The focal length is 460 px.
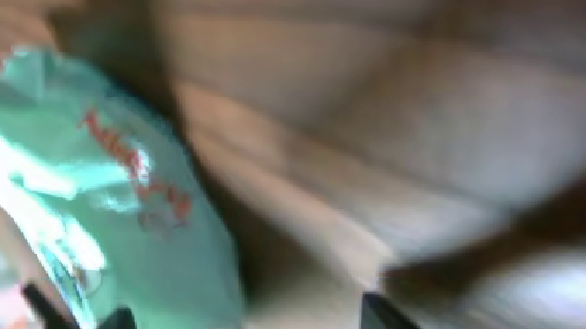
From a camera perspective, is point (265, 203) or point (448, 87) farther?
point (265, 203)

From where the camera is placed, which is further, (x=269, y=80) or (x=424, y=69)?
(x=269, y=80)

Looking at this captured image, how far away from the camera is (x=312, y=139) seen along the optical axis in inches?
3.68

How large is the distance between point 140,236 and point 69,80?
49 millimetres

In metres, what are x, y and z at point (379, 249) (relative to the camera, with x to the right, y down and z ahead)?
(0.018, 0.018, 0.097)

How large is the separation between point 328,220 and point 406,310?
0.083 feet

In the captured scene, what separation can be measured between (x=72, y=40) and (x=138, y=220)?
7.1 cm

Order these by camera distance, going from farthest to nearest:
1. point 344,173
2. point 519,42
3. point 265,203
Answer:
point 265,203, point 344,173, point 519,42

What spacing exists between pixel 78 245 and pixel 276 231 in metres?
0.05

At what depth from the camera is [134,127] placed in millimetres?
115

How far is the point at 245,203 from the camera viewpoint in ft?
0.40

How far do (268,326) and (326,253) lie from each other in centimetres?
5.6

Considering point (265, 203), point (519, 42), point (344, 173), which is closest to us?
point (519, 42)

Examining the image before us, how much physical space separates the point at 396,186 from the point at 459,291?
2.3cm

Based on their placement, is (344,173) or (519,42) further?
(344,173)

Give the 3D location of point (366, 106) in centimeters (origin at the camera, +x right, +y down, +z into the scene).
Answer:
(1.2, -1.0, 8.1)

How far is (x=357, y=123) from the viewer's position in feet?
0.28

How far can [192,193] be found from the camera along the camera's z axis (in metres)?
0.12

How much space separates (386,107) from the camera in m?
0.08

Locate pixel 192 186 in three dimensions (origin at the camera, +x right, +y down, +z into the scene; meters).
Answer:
(-0.027, 0.006, 0.121)

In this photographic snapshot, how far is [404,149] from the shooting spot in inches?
3.16

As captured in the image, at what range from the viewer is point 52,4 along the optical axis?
0.455 ft

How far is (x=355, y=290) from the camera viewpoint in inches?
4.33
